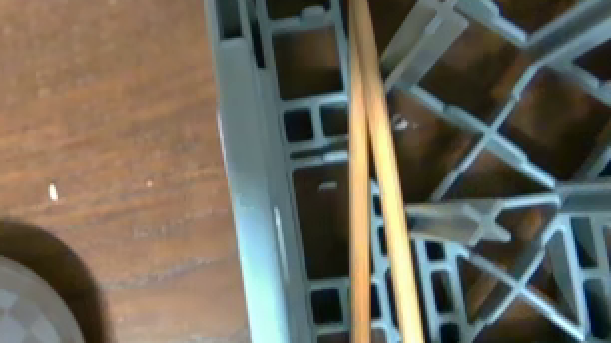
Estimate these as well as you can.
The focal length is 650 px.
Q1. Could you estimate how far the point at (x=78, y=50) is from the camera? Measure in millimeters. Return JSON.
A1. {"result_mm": 262}

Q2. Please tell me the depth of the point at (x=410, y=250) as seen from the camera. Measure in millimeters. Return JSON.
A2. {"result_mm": 242}

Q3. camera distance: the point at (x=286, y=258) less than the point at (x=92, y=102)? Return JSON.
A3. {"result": true}

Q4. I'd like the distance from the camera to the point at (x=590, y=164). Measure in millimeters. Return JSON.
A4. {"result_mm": 252}

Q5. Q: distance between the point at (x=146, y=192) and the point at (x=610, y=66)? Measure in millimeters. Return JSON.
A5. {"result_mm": 181}

